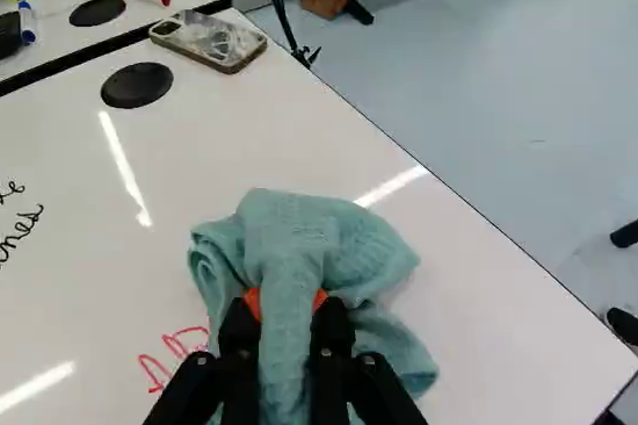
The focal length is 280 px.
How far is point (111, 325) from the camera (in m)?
0.207
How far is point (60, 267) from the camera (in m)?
0.231
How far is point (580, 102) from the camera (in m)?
1.419
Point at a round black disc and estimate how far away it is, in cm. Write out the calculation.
Position in the image: (137, 85)
Opposite edges: (101, 97), (172, 73)
Span in pixels = √((172 - 101)² + (97 - 73)²) = 75 px
True span ≈ 9.0 cm
Distance from the camera = focal length · true span / span in pixels = 280 · 9.0 / 75 = 33.6 cm
